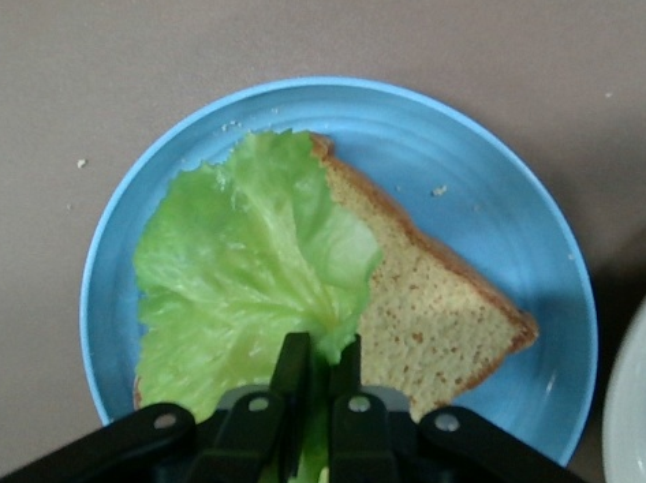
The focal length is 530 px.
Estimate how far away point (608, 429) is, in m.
0.19
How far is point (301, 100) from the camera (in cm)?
19.4
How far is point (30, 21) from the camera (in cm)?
23.4
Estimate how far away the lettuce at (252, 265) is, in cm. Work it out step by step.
Real span: about 7.7 cm
Edges: (140, 313), (360, 220)
Apparent span = sqrt((360 - 140)^2 + (313 - 220)^2) = 239 px
Distance = focal length * real span / apparent span = 530 * 7.7 / 239 = 17.1 cm
